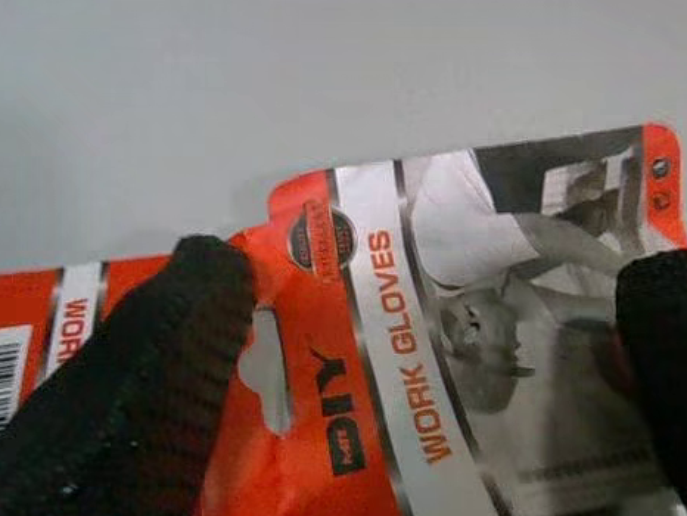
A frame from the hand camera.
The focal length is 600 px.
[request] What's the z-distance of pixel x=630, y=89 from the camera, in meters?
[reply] 0.138 meters
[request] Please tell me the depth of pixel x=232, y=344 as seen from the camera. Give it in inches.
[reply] 3.5 inches
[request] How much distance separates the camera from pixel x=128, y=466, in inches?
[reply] 2.5 inches
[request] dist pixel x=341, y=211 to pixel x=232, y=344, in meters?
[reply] 0.040 meters
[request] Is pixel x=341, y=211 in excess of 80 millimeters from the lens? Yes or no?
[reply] yes
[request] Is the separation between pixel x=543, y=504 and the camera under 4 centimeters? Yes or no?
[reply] no
